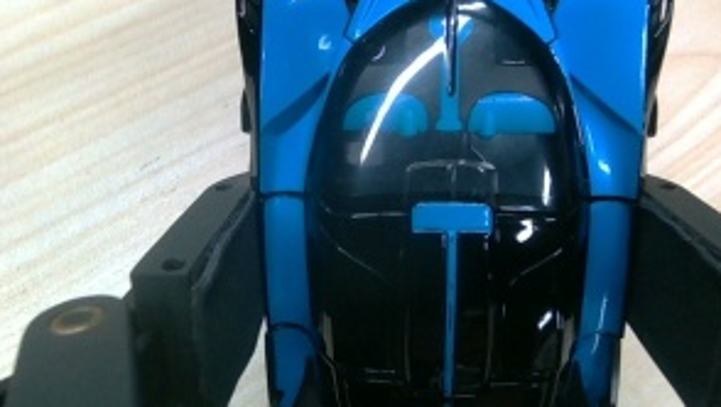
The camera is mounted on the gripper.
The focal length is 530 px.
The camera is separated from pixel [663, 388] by 14.8 cm.
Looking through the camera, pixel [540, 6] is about 7.2 cm away.
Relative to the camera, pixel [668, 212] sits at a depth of 7.3 cm.
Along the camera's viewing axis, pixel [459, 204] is 7.0 cm out.
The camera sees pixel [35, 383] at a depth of 5.3 cm.
